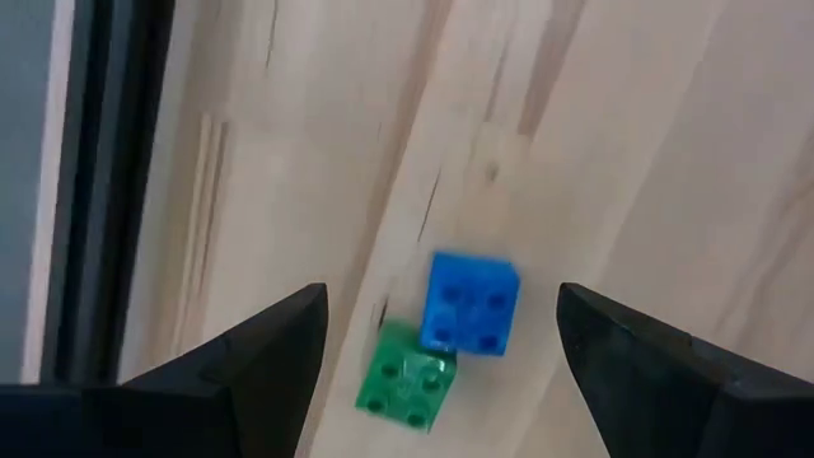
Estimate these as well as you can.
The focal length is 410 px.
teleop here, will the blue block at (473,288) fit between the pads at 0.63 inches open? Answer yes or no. No.
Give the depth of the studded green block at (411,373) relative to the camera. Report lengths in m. Looks like 0.152 meters.
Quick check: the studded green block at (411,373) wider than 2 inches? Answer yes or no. No.
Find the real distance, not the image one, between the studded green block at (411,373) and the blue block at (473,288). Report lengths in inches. They're about 1.6 inches apart.
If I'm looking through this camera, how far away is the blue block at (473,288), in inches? 5.6 inches.
